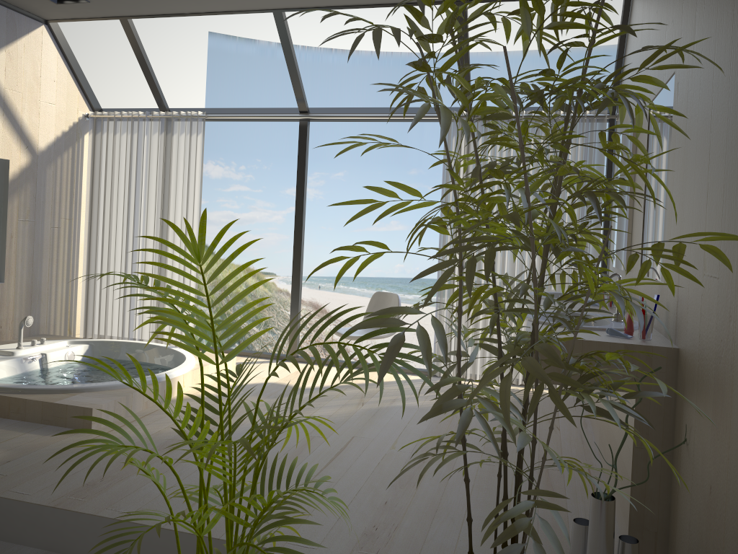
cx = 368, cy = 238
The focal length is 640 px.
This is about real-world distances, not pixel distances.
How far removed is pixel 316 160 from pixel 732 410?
14.3m

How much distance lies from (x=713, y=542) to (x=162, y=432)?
267 centimetres

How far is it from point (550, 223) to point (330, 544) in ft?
5.20

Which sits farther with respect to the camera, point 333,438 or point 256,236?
point 256,236

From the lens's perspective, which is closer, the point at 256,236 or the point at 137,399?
the point at 137,399

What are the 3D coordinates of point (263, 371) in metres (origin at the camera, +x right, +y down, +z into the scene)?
(-0.83, 1.04, 5.01)

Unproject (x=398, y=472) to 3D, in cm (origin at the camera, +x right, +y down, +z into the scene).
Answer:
(14, 111, 303)

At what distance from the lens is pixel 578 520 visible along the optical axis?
2311mm

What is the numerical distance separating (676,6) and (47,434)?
3.60m

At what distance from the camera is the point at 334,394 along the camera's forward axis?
14.5ft

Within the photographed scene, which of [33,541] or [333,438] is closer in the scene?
[33,541]

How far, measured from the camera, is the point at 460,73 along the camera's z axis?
1.38 metres

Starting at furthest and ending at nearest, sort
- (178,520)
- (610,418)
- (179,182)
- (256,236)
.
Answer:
(256,236) → (179,182) → (178,520) → (610,418)

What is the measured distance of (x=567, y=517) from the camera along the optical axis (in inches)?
103

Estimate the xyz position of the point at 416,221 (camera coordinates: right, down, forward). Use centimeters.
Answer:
(117, -43, 1551)

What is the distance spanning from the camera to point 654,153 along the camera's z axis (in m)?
3.01

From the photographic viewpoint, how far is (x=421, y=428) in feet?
12.3

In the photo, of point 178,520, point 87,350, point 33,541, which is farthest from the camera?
point 87,350

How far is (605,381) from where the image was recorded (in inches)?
52.1

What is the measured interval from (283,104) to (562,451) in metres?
13.0

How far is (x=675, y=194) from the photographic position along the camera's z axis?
2.46 meters

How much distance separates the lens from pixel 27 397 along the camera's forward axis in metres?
3.52

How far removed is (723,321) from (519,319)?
28.2 inches
